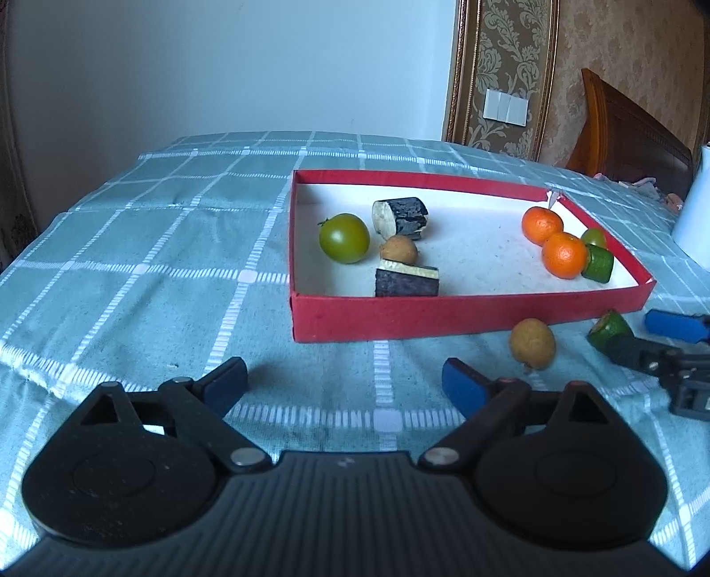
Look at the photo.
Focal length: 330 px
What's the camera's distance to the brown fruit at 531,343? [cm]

15.6 centimetres

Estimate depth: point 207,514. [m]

0.041 metres

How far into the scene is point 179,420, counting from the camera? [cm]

7.0 centimetres

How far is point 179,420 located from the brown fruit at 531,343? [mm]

167 millimetres

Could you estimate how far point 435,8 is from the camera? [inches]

24.8 inches

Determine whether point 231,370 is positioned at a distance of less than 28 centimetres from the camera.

yes

